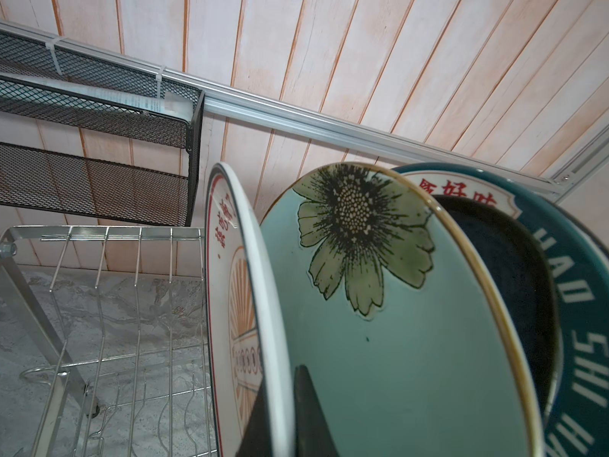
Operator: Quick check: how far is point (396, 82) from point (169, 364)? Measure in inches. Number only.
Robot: 22.8
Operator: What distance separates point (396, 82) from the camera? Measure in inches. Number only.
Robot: 16.7
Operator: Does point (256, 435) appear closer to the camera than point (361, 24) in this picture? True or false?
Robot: true
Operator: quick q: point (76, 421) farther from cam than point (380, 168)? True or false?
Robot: true
